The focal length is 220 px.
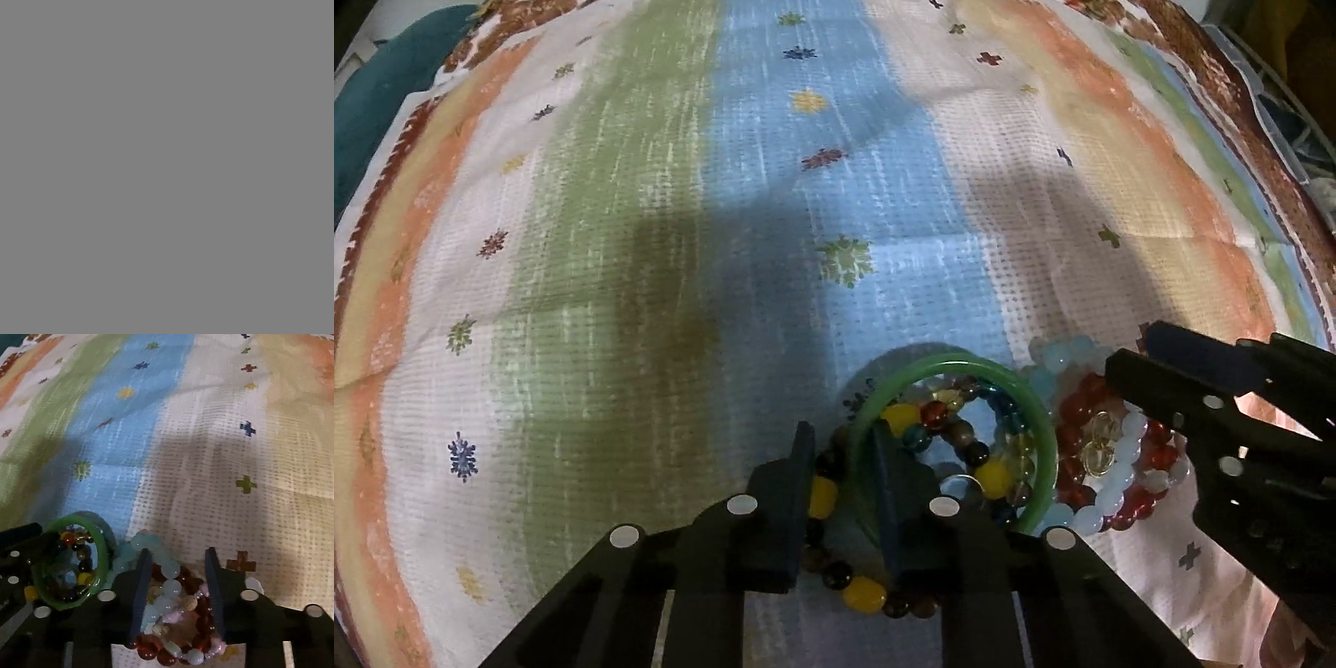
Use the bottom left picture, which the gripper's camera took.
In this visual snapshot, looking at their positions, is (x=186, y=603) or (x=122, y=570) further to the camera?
(x=122, y=570)

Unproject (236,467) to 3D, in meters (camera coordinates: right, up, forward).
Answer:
(0.054, 0.026, 0.161)

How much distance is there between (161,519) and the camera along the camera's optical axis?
156 millimetres

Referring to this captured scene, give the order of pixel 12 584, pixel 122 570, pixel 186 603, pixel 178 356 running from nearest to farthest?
pixel 12 584 < pixel 186 603 < pixel 122 570 < pixel 178 356

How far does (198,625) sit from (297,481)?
0.129 m

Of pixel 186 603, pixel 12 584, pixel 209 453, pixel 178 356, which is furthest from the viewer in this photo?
pixel 178 356

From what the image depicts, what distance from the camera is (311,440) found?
0.163m

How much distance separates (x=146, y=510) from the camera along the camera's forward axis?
160 millimetres

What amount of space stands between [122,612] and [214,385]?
0.745 feet

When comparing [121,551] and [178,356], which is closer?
[121,551]

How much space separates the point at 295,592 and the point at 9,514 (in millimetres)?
266

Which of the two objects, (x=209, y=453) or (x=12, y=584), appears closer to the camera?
(x=12, y=584)

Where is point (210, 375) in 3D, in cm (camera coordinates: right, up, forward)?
(4.8, 14.7, 22.0)

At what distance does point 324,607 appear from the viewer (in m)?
0.108

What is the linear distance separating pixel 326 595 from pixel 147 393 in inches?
10.03

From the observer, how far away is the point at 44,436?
0.224m

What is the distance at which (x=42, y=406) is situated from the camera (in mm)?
254

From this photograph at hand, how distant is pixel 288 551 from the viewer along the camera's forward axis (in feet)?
0.424

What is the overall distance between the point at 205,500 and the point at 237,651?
0.357 feet

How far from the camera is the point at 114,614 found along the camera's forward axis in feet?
0.217

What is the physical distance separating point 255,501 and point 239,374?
164mm

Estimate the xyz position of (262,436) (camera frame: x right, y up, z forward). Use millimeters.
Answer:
(82, 57, 170)

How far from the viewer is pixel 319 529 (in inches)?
5.15
